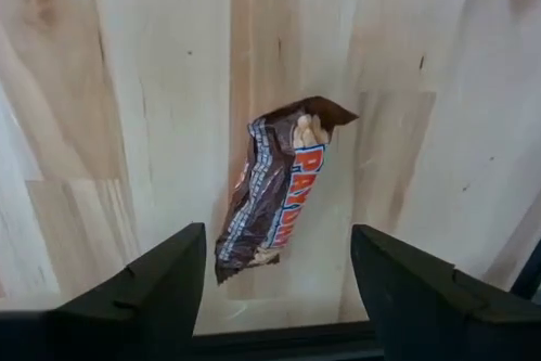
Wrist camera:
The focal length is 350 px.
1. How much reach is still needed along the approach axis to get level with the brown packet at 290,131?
3.1 centimeters
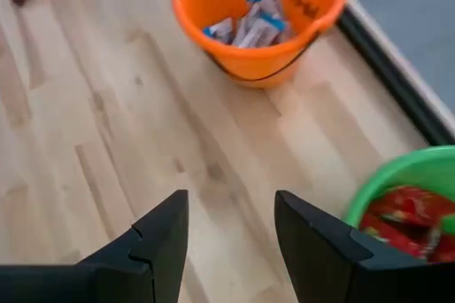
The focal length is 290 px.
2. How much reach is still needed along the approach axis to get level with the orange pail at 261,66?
19.0 centimeters
